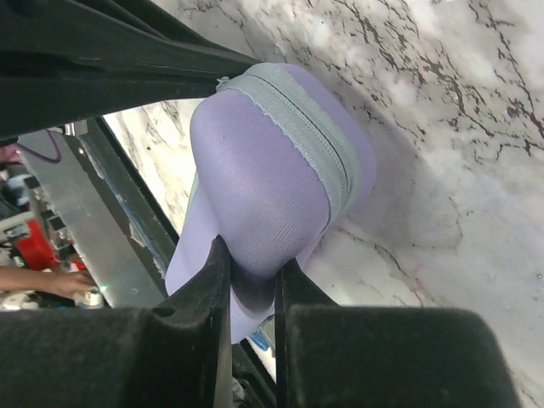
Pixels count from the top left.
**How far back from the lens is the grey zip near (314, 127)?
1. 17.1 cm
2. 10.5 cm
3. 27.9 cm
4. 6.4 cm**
2.

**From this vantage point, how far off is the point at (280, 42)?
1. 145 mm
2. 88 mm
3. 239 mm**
1.

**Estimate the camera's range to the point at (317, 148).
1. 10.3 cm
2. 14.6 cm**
1.

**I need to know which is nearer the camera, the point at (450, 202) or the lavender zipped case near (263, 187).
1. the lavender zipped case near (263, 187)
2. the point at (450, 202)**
1.

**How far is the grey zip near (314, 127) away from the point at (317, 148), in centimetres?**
0.7 cm

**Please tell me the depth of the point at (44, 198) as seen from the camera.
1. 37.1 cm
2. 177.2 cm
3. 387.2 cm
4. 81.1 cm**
4.

